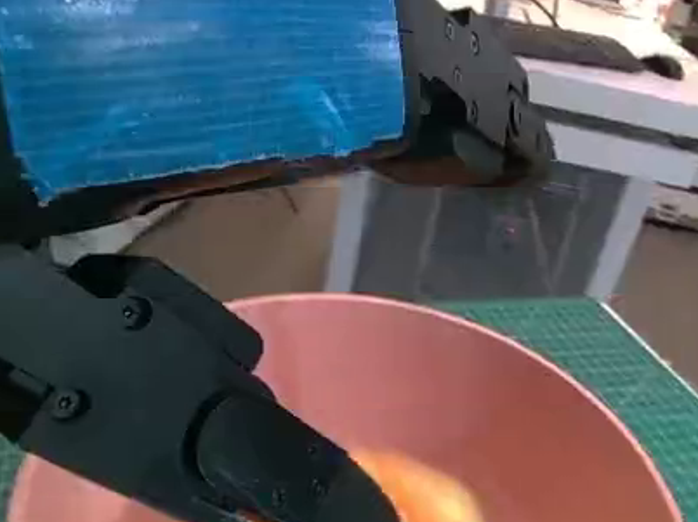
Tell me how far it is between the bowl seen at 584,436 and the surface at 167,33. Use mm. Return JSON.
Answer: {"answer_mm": 245}
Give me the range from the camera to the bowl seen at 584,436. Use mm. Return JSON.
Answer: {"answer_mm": 263}
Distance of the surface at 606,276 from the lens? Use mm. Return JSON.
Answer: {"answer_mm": 1417}
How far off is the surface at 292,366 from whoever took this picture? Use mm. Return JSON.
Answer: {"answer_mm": 284}
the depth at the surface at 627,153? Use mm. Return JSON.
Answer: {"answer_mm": 1066}
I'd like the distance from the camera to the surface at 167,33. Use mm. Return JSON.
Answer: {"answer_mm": 62}
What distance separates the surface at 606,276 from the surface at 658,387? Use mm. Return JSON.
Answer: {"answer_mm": 1055}
